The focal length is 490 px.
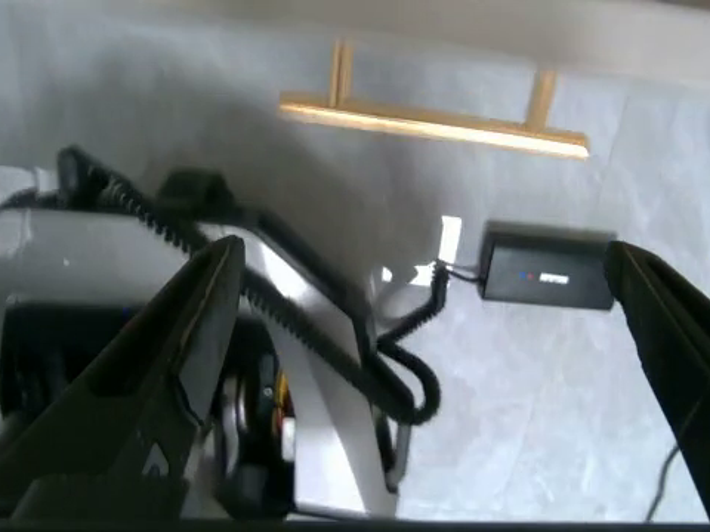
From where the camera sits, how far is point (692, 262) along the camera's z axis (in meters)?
0.706

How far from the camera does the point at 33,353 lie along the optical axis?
21.73 inches

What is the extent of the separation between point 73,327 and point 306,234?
313 mm

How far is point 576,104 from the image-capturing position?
0.612 metres

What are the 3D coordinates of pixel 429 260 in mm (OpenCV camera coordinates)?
(114, -8, 724)

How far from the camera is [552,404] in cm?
81.9

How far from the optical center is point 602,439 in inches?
33.32

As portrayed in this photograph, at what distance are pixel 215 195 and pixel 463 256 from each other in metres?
0.360

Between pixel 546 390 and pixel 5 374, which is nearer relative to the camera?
pixel 5 374

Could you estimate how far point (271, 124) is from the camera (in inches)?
25.52

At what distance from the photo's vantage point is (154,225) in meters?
0.455

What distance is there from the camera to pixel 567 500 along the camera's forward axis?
0.918 metres

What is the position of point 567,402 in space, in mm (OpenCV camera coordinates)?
(369, 238, 812)

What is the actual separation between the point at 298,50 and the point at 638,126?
0.457 m

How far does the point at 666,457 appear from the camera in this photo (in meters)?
0.860

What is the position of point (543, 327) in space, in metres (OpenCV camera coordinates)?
(0.300, 0.097, 0.746)

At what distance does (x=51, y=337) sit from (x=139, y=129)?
286 mm

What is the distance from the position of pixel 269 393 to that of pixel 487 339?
13.64 inches

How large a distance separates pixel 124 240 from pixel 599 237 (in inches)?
24.58

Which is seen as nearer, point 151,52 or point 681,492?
point 151,52

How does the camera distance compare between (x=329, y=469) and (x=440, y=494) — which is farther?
(x=440, y=494)
